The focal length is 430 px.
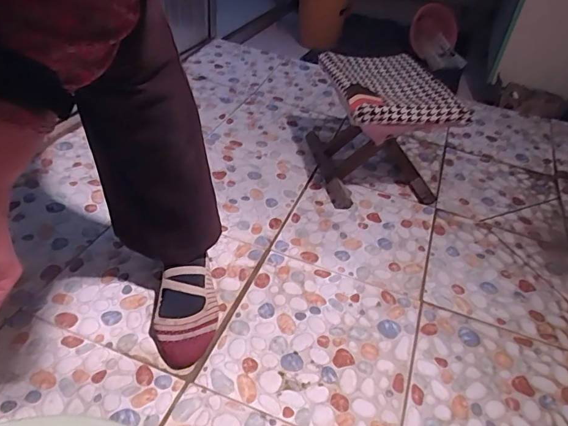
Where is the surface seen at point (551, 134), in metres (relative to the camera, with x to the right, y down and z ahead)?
(0.806, -0.236, 1.281)

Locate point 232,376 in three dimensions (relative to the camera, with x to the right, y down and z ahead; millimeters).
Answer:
(-79, 249, 657)

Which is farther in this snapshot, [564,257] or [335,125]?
[335,125]

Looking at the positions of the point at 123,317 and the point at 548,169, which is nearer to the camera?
the point at 123,317

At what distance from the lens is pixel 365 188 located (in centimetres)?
105.4

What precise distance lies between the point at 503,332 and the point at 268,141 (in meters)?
0.73

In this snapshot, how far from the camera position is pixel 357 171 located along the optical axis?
3.665ft

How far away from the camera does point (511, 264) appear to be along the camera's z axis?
2.947 feet

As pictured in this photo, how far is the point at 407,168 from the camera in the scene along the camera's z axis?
3.551ft

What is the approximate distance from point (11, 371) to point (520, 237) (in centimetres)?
98.9

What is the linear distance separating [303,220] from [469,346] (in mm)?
412

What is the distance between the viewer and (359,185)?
1.08 m

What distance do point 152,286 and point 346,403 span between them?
0.38 meters

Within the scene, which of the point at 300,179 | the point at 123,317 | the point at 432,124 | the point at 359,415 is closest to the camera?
the point at 359,415

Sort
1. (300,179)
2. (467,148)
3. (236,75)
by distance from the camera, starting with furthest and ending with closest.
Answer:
(236,75), (467,148), (300,179)

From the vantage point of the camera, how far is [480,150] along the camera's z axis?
1256 millimetres

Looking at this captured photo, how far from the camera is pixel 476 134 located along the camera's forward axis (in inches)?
50.63

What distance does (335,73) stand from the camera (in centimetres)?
95.7

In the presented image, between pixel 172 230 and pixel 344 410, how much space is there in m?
0.37

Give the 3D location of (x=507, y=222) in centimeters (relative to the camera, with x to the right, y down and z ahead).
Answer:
(52.2, 2.2, 99.2)

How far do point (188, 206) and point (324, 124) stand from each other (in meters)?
0.81

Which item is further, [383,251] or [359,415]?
[383,251]

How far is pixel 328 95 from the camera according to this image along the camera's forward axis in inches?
56.56
